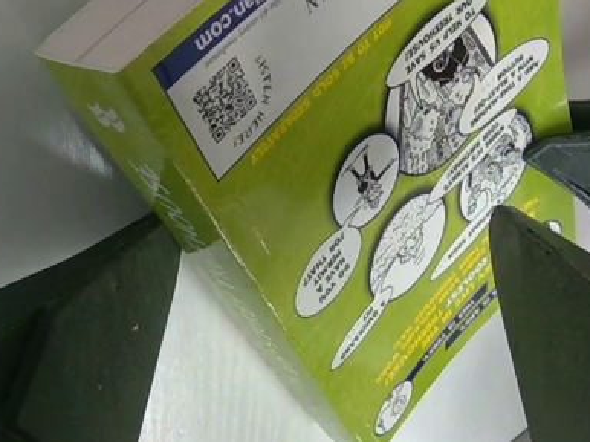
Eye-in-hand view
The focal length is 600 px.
What is the distance that the fingertips are from the green book? Spell it out.

four centimetres

